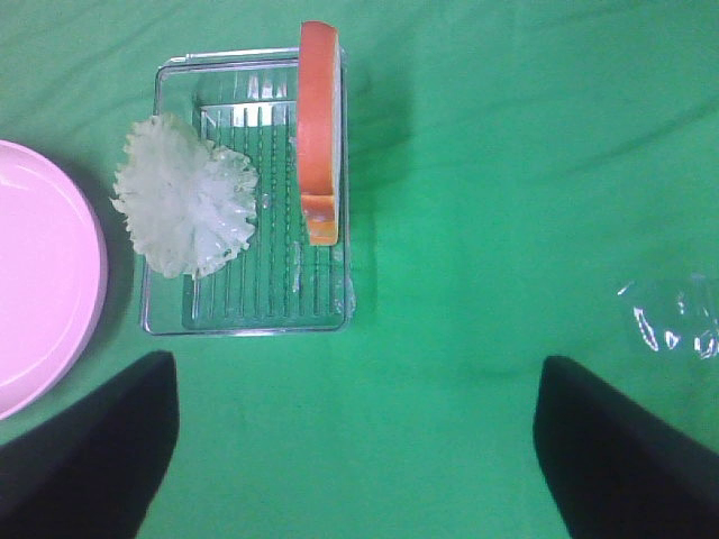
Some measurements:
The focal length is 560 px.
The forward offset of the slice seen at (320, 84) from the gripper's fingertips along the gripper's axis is 20 cm.
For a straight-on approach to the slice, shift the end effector 2 cm to the left and 5 cm up.
